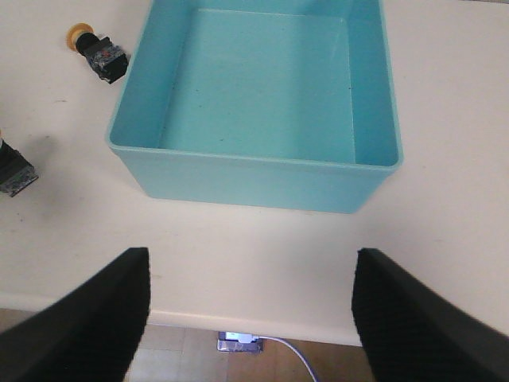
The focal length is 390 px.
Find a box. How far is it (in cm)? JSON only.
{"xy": [257, 103], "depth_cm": 46.2}
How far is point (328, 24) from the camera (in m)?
0.531
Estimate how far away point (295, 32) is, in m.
0.522
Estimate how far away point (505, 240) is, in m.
0.399
